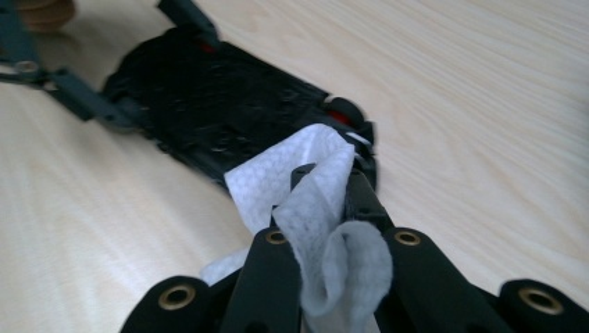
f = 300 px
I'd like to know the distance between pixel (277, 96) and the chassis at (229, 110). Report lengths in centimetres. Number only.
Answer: 2.4
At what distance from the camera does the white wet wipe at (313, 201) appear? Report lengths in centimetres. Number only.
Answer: 7.9
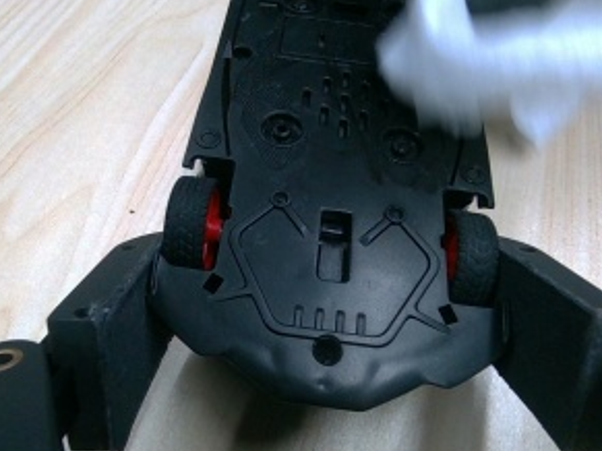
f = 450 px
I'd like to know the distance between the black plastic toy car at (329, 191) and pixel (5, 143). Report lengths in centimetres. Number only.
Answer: 12.3
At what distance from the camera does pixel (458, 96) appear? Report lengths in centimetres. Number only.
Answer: 8.2
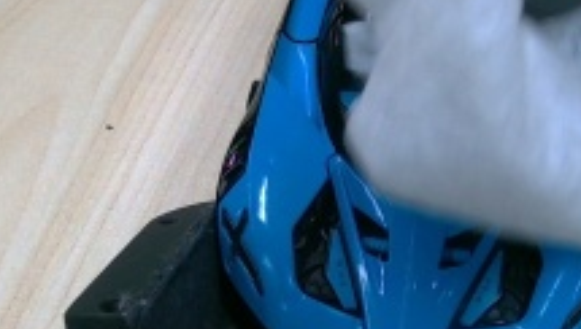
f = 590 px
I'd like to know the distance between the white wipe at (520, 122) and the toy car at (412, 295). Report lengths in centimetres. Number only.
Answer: 3.1
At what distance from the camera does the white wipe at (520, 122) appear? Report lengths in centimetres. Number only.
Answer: 5.6
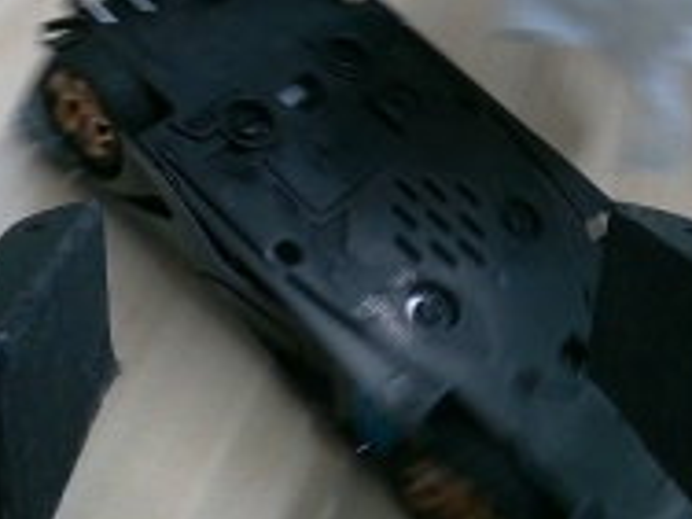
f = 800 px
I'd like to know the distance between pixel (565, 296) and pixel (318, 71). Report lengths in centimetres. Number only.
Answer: 5.5
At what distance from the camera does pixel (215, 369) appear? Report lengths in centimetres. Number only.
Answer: 15.1
